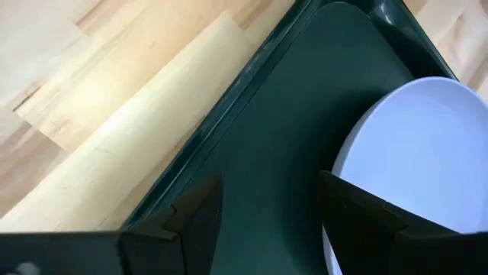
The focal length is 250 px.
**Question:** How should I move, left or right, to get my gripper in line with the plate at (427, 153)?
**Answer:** right

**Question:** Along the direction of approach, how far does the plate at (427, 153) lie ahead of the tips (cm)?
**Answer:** 15.0

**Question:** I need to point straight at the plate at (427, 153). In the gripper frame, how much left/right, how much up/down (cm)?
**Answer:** right: 18.7, then down: 4.9

